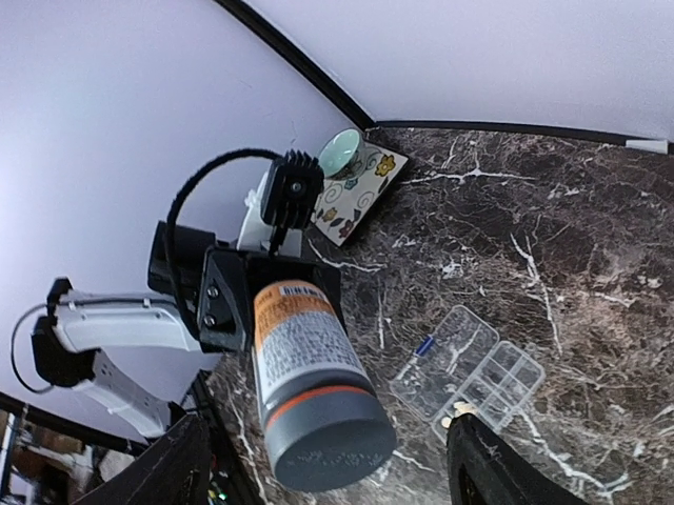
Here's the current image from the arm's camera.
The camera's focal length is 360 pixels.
range to pixel (598,469) ... 222 mm
est. distance pixel (437,310) to pixel (110,196) ... 623 mm
pixel (281,177) z distance from camera ... 237 mm
camera range to pixel (110,196) ... 617 mm
measured depth of pixel (164,56) ... 591 mm
pixel (178,166) distance from lens ... 673 mm
less depth (pixel (437,310) vs pixel (140,183)) ... pixel (437,310)
